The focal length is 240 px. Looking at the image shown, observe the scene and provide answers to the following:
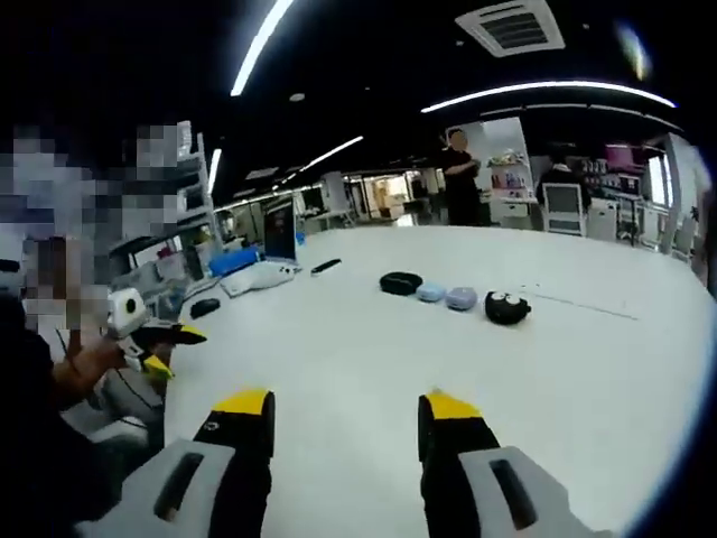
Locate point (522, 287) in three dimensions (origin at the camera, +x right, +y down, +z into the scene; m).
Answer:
(0.323, 0.008, 0.358)

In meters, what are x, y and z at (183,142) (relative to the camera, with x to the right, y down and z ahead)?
(-1.597, -1.344, 1.542)

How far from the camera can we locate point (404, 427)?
0.598 ft

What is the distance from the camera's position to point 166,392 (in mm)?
263

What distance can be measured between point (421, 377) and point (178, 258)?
2302mm

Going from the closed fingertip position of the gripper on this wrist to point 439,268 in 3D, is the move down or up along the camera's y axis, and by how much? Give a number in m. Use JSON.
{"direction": "up", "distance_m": 0.091}

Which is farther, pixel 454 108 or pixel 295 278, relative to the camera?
pixel 454 108

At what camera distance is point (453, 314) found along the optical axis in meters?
0.343

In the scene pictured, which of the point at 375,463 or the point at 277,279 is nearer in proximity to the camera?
the point at 375,463

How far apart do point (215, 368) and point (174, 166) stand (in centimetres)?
219.7

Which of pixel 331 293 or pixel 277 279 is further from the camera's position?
pixel 277 279

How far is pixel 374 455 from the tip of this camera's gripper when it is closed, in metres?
0.096

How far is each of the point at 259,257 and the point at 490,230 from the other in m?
1.155

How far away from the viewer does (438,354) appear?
0.266 meters

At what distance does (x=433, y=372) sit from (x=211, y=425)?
0.232 meters

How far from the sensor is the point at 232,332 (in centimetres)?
43.6

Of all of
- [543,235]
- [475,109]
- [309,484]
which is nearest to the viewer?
[309,484]

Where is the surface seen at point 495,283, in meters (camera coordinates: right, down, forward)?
(0.287, 0.000, 0.405)

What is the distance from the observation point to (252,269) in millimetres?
905

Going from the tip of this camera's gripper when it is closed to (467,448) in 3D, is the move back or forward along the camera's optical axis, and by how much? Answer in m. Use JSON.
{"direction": "back", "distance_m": 0.070}

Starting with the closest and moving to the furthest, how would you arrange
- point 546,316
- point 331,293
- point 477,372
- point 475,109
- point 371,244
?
point 477,372 < point 546,316 < point 331,293 < point 371,244 < point 475,109

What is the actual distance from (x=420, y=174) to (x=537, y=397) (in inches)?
225.65

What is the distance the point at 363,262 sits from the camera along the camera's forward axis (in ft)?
2.373

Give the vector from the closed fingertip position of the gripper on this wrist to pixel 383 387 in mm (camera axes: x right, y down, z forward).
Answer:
(25, 58, 111)

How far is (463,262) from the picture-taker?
1.798ft

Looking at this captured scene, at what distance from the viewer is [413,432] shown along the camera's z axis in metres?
0.175

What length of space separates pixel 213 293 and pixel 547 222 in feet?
9.181
